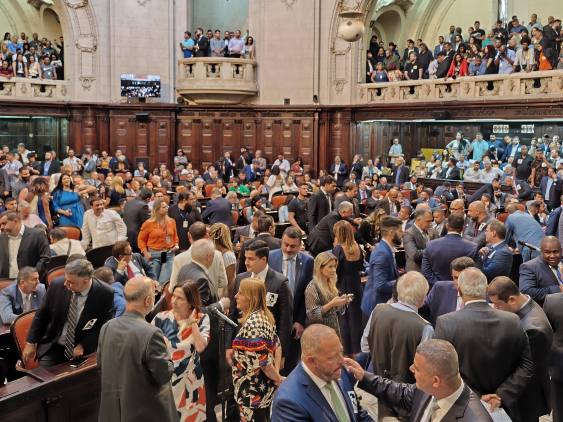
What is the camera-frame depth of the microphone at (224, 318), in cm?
379.9
